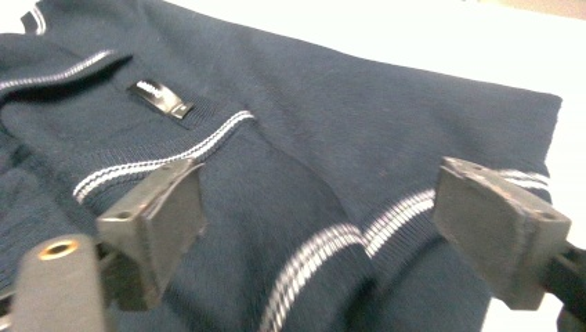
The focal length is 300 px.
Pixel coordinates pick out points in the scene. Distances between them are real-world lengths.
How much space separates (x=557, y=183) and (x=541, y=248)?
0.150 metres

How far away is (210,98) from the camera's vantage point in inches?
8.77

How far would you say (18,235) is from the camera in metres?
0.157

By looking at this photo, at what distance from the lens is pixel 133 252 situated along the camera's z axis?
66 mm

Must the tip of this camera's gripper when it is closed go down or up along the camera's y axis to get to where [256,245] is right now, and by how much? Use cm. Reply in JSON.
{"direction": "down", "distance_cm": 3.2}

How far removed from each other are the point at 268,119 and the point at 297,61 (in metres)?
0.064

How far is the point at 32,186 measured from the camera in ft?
0.583

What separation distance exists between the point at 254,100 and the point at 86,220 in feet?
0.413

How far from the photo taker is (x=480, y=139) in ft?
0.537

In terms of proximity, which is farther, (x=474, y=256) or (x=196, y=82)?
(x=196, y=82)

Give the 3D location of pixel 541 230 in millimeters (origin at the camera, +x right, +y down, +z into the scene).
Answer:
(53, 14, 64)

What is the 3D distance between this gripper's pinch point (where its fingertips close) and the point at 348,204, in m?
0.050

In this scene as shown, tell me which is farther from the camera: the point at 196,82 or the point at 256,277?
the point at 196,82

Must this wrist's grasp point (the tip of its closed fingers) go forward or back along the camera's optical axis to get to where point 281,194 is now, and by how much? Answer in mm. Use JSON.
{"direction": "forward", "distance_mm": 51}

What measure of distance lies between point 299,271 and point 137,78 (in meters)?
0.213

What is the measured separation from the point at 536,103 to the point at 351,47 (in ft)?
0.544

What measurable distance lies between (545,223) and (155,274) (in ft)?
0.286

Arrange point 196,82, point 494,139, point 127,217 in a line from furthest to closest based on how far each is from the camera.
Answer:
point 196,82
point 494,139
point 127,217

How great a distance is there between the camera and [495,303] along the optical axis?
0.132 metres

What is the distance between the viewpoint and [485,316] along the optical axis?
0.125 m

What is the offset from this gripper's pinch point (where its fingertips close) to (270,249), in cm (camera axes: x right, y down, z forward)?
(-1.9, 3.3, 3.0)

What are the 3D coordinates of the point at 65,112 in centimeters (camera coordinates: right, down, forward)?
(-16.6, -3.9, 21.8)

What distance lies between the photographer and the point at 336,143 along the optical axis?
185 millimetres

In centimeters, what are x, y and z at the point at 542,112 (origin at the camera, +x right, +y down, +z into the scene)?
(14.1, -3.0, 16.8)

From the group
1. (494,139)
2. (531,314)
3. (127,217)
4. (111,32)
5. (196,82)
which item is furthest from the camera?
(111,32)

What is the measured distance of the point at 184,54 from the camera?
0.870 ft

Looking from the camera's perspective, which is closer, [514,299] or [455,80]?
[514,299]
